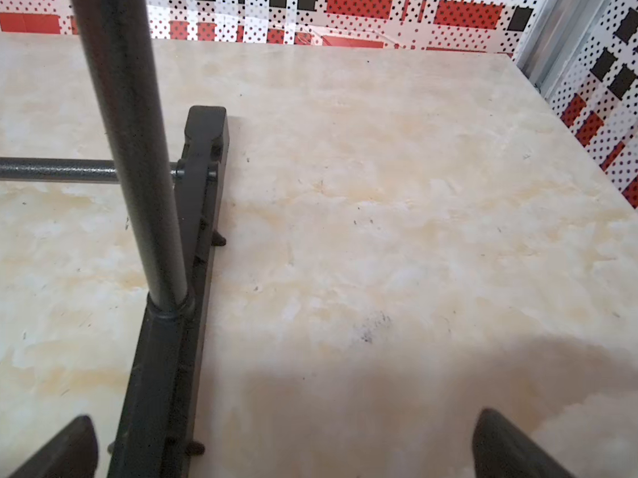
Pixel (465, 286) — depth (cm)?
roughly 23.1 cm

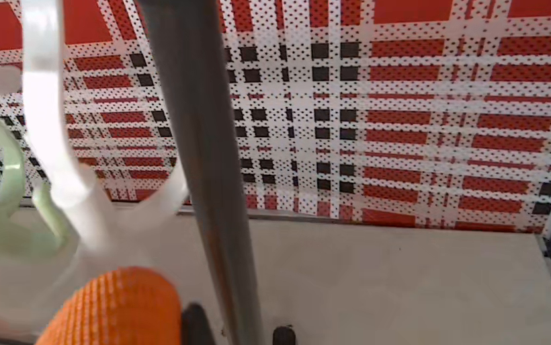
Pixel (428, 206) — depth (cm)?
roughly 69.5 cm

